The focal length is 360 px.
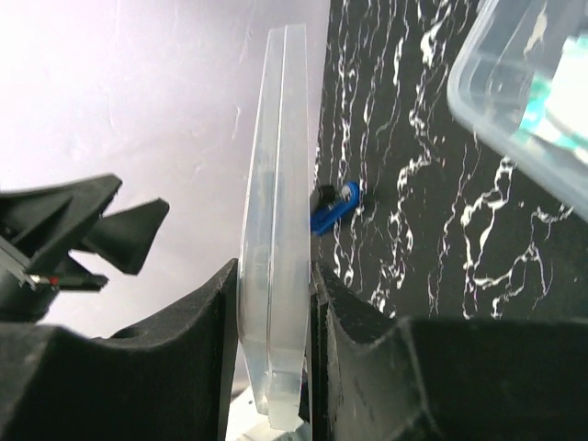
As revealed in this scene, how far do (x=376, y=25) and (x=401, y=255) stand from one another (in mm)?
309

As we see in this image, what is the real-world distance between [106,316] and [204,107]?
40.6 centimetres

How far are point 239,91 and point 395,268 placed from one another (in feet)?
1.287

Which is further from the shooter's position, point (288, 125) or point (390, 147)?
point (390, 147)

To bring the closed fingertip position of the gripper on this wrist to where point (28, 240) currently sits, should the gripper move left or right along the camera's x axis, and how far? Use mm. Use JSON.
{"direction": "left", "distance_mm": 173}

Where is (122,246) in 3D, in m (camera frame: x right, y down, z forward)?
(-0.161, 0.021, 0.337)

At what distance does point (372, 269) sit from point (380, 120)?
0.202 m

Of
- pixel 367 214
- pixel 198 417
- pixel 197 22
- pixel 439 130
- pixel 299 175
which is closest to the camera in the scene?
pixel 198 417

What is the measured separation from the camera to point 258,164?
0.145m

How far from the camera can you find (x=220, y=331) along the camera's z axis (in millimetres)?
82

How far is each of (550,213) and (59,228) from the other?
367 mm

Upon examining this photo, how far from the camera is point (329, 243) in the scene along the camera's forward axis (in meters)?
0.623

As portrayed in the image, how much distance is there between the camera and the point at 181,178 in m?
0.621

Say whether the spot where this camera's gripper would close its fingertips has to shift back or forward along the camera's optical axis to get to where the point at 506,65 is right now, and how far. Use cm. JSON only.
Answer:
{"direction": "forward", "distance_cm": 2.8}

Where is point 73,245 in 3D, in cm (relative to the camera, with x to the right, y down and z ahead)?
(-15.5, 1.5, 25.0)

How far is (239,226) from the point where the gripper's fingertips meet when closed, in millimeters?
545

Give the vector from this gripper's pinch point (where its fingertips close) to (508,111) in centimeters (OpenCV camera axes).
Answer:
(11.5, -7.3, 2.9)

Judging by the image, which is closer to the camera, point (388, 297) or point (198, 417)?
point (198, 417)

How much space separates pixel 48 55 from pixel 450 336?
647 mm

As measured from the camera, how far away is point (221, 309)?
0.089 meters

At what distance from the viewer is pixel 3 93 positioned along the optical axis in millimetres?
500

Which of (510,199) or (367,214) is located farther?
(367,214)

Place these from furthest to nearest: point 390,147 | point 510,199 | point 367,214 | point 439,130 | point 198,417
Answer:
point 367,214
point 390,147
point 439,130
point 510,199
point 198,417

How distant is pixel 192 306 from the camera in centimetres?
9.1

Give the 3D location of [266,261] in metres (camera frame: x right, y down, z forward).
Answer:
(-0.010, 0.013, 0.127)

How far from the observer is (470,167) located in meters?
0.348

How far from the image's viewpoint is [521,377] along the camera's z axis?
31 mm
